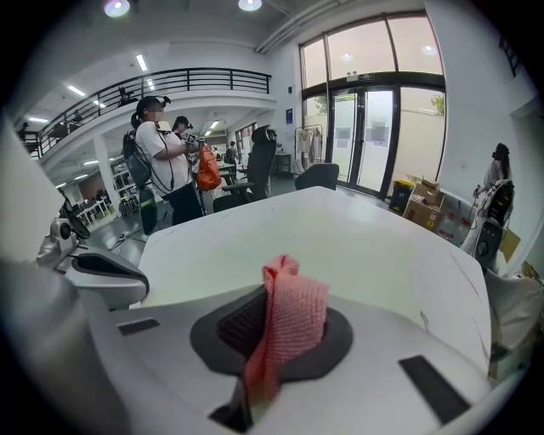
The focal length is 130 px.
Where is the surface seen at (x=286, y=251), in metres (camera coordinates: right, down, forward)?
(0.022, 0.058, 0.237)

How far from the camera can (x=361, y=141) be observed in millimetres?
2257

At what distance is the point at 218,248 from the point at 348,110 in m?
3.660

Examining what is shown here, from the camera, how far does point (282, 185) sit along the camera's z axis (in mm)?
3418

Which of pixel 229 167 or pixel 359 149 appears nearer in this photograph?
pixel 229 167

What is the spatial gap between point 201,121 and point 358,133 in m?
5.538

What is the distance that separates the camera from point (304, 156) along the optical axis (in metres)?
3.677

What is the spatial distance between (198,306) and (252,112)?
20.149 ft

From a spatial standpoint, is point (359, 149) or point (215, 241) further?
point (359, 149)

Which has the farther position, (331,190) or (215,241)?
(331,190)

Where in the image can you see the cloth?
(292, 319)

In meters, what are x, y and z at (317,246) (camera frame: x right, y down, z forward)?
(0.084, 0.051, 0.245)

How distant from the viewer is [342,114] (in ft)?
7.543

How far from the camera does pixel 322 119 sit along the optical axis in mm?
2752

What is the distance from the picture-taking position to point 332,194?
0.492 meters

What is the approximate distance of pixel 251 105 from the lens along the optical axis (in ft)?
9.974

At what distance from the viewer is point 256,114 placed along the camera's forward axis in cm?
427.0

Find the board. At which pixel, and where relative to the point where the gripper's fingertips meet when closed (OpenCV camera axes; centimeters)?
[358,254], offset (16.7, 1.1, 11.2)

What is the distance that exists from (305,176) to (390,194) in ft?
8.272
